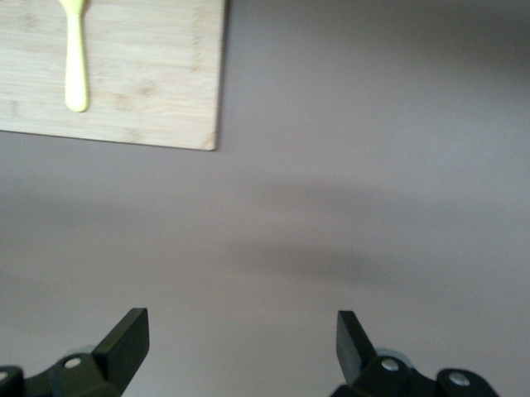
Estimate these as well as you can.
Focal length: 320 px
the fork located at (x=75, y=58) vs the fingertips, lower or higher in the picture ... higher
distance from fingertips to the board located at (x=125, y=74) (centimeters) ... 32.5
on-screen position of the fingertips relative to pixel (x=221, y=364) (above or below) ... above
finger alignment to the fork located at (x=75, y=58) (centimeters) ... left 20.3; up 19.6
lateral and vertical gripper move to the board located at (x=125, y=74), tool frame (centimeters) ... left 15.0; up 17.9
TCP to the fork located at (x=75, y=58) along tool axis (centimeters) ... 22.0
